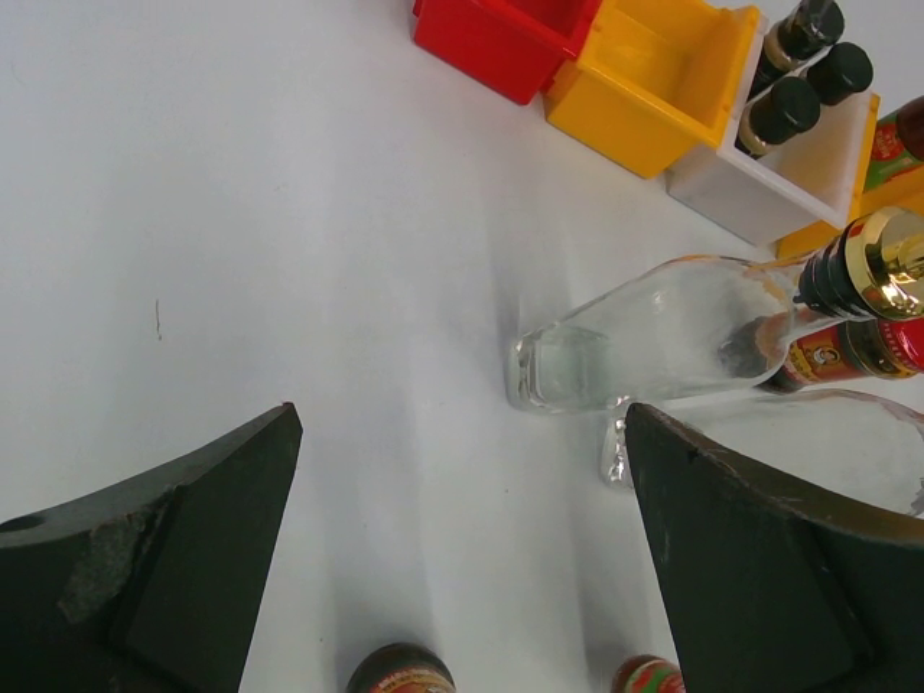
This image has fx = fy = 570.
Is the red-lidded jar at (874, 347) on the gripper's right or left side?
Right.
Along the tool's pointing axis, how far past the tip is the red-lidded jar at (874, 347)?
5.8 inches.
